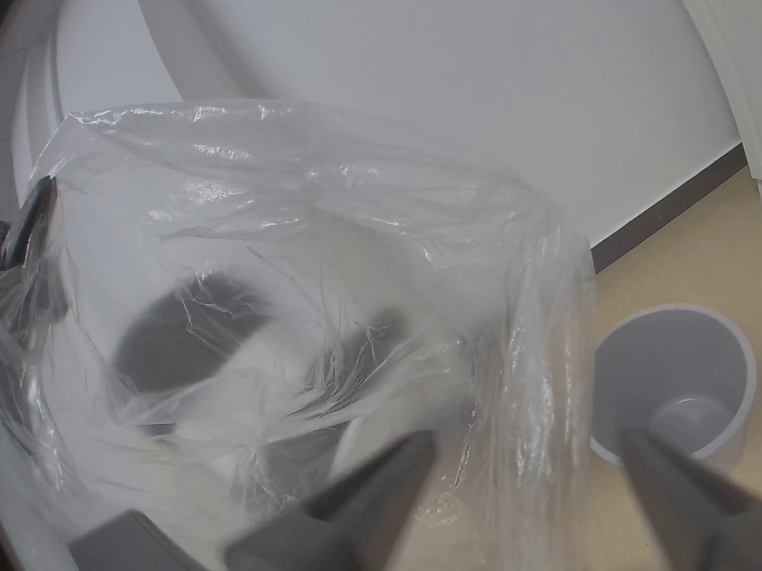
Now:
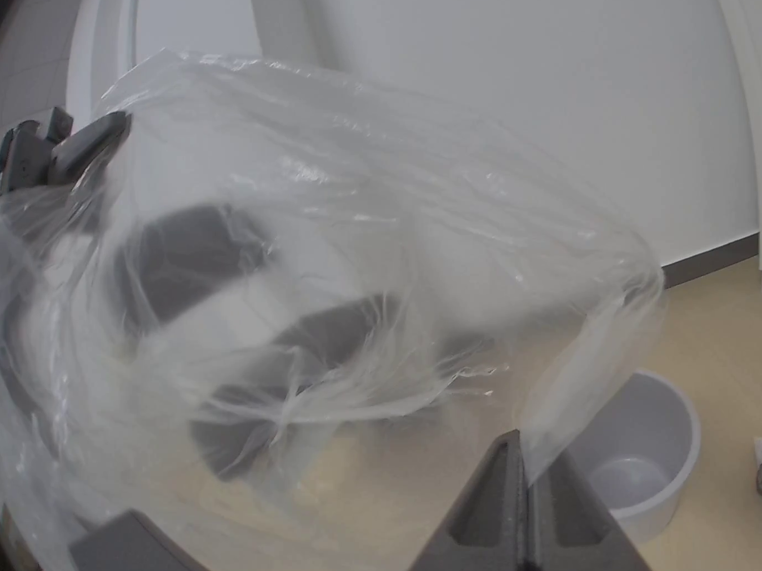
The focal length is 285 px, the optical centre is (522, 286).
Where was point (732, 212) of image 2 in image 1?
[709, 130]
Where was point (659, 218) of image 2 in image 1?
[639, 155]
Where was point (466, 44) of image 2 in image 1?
[394, 43]
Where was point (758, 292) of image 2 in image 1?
[757, 201]
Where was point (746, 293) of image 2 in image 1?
[745, 205]
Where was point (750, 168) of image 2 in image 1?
[713, 81]
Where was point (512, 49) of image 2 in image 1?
[442, 32]
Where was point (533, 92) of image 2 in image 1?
[475, 68]
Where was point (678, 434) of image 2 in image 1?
[727, 359]
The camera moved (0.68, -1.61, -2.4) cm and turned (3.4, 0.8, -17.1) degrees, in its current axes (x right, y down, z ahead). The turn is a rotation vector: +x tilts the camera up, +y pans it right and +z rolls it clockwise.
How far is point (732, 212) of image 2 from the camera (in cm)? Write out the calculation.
Match in image 1: (709, 130)
Lens distortion: too large to triangulate
Depth ≈ 85.3 cm
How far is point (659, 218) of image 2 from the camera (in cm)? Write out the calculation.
Match in image 1: (639, 155)
Lens distortion: too large to triangulate
Depth ≈ 85.9 cm
